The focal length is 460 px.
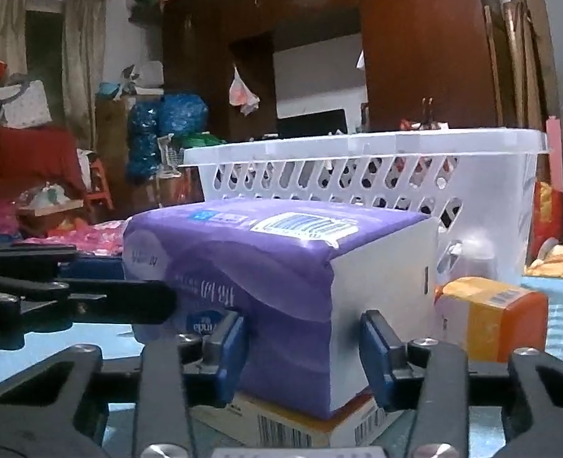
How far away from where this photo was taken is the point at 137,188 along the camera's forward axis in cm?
345.4

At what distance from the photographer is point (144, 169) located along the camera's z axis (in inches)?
132.57

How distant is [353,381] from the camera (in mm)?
145

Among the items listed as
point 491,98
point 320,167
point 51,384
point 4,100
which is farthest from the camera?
point 4,100

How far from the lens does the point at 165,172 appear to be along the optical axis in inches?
127.77

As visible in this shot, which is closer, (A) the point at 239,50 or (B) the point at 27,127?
(B) the point at 27,127

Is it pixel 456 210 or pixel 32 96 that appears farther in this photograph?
pixel 32 96

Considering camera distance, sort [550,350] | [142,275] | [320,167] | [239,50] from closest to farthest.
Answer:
[142,275] → [550,350] → [320,167] → [239,50]

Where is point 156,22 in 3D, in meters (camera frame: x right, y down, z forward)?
(-1.133, -1.824, 3.771)

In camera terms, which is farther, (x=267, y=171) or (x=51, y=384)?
(x=267, y=171)

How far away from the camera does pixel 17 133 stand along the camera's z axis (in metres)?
2.718

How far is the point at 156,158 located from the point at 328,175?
3199 mm

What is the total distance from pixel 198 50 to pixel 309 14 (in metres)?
1.047

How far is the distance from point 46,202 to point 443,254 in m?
2.984

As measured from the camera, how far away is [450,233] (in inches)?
10.73

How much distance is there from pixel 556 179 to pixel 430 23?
1.131 metres

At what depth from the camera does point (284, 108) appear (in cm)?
359.1

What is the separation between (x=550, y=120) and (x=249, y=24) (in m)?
2.101

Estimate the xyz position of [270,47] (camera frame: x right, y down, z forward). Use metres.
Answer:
(-0.094, -1.385, 3.384)

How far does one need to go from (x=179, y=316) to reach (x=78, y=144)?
3.759m

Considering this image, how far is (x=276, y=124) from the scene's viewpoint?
3.599 meters

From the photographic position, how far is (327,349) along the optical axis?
0.136 metres

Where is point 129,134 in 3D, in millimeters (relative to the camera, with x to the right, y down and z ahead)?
(-1191, -724, 3472)
